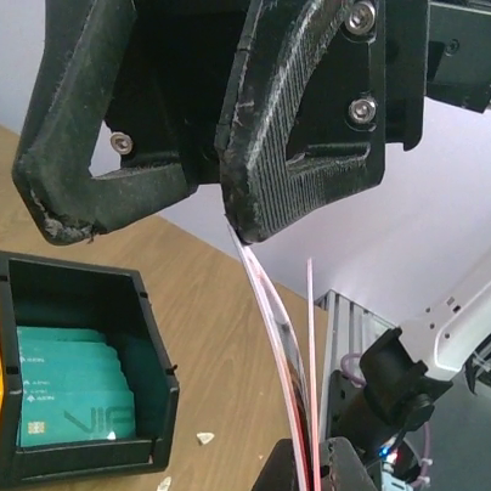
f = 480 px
The physical width of the black bin comes out to 120 mm.
